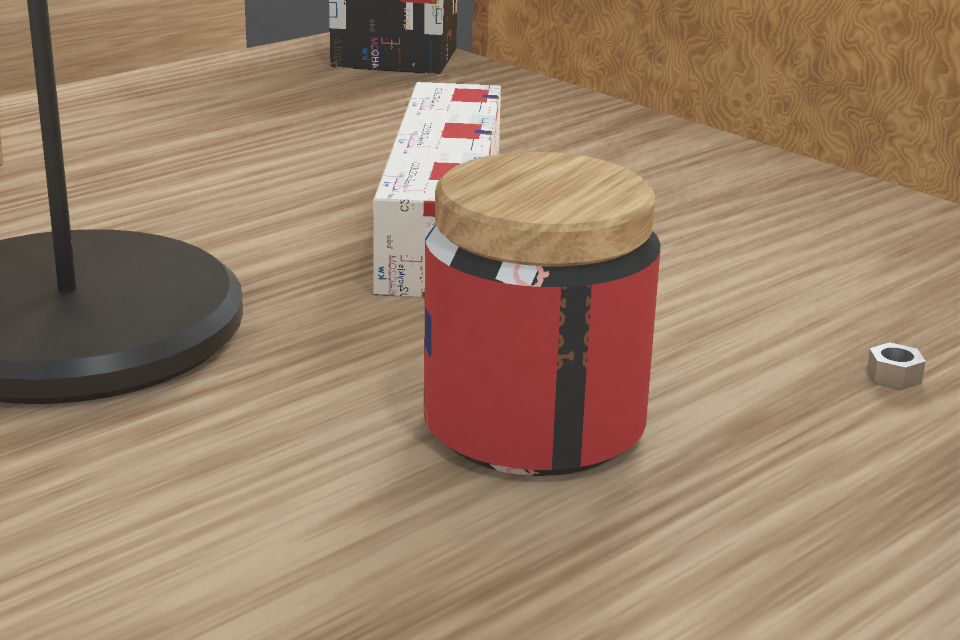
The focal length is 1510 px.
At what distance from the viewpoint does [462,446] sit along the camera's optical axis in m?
0.527

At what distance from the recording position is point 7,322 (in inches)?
23.15

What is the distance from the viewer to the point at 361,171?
2.653 feet

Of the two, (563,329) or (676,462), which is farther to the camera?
(676,462)

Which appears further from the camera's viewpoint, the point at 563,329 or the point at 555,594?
the point at 563,329

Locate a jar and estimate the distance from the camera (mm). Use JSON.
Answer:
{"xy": [539, 311], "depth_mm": 495}

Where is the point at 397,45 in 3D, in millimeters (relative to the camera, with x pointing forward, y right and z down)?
(976, -53, -178)

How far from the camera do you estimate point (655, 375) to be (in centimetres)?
60.0

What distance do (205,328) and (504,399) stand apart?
5.69 inches

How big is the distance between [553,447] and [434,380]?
49mm

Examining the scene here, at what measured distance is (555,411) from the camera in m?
0.511

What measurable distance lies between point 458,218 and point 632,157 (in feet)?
1.176

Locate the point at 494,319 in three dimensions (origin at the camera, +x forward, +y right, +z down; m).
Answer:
(0.500, 0.005, 0.000)

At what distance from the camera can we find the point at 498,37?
1189mm

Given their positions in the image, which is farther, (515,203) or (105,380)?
(105,380)

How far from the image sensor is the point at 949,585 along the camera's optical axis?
47.4 centimetres

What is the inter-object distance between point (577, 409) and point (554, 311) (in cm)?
3.9

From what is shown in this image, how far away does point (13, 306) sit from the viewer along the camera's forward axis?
0.602m
